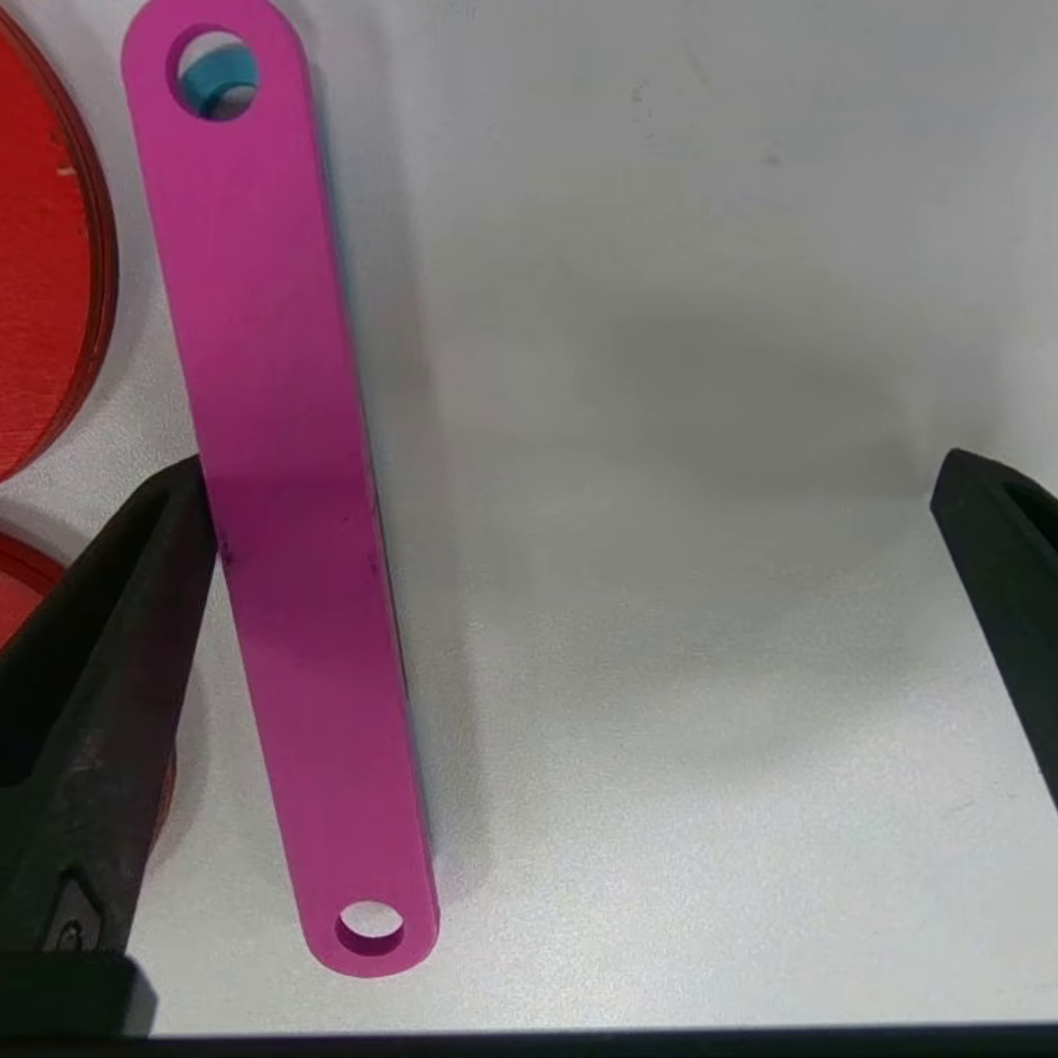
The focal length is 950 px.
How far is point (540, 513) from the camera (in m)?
0.13
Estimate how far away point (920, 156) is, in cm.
11.6
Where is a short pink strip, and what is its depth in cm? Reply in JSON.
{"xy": [290, 501], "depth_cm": 11.7}
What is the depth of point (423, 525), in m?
0.13
